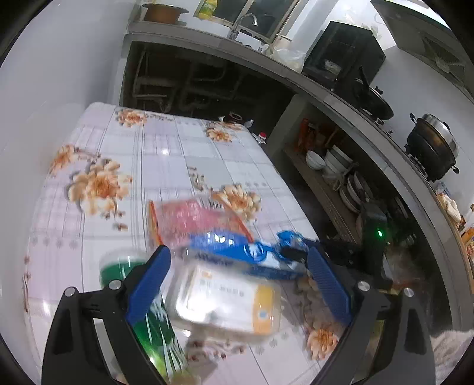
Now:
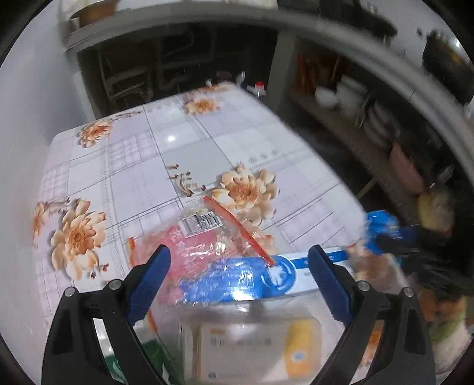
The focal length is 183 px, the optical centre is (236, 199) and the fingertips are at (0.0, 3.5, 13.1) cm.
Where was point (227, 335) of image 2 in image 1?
[213, 280]
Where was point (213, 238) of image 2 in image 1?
[217, 215]
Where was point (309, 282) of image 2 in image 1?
[274, 263]
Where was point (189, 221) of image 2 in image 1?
[203, 200]
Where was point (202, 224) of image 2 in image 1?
[212, 204]
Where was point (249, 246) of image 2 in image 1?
[240, 229]
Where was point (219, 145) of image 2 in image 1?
[226, 166]
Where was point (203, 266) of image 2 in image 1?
[208, 227]
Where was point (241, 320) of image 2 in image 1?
[225, 272]
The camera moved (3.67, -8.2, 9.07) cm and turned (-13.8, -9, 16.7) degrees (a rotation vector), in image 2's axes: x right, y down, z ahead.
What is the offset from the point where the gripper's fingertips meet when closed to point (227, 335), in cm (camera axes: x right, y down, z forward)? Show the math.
Match in image 1: (213, 280)
Lens distortion: too large to triangulate
Estimated depth ≈ 13.7 cm
Right of the camera ≈ -0.9 cm
Down from the camera ≈ 12.9 cm
From the fingertips = (right, down, depth) − fingertips = (-0.9, 12.9, 13.7) − (0.0, 3.5, 13.1) = (-0.9, 9.4, 0.6) cm
Between the fingers? no
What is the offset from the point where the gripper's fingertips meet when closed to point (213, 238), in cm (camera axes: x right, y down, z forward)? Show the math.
Match in image 1: (217, 215)
Lens distortion: small
With the camera's turn undone = (217, 215) rotated by (13.8, 9, -16.7) degrees = (244, 172)
Disparity in y = 172 − 238 = -66 px
Pixels from centre = 172 − 199 = -27 px
Depth = (focal length × move down − pixels from centre × move ahead) ÷ disparity = (183 × (-8.2) − (-27) × 9.07) ÷ (-66) = (-1500.6 − (-244.89)) ÷ (-66) = -1255.71 ÷ (-66) = 19.0 cm
Right of the camera ≈ -2.5 cm
Down from the camera ≈ 4.2 cm
From the fingertips = (right, down, depth) − fingertips = (-2.5, 4.2, 19.0) − (0.0, 3.5, 13.1) = (-2.5, 0.7, 5.9) cm
Between the fingers? no
